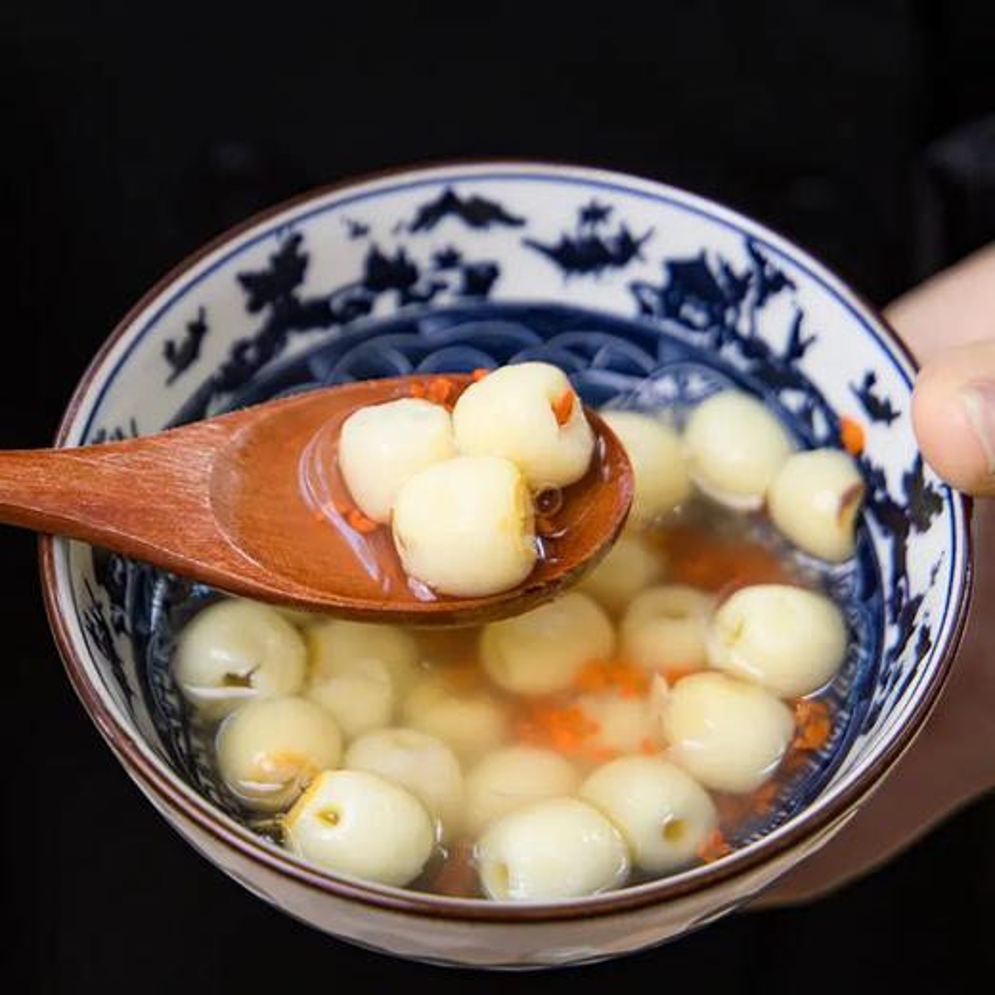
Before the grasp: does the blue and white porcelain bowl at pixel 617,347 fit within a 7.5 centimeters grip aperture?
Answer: nope
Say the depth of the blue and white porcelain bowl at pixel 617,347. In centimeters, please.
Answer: 31.4 centimeters
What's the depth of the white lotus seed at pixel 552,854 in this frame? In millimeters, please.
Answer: 263 millimeters
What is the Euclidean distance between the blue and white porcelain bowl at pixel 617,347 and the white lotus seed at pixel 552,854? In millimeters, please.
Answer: 81 millimeters
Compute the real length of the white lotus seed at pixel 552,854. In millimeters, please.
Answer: 17 millimeters
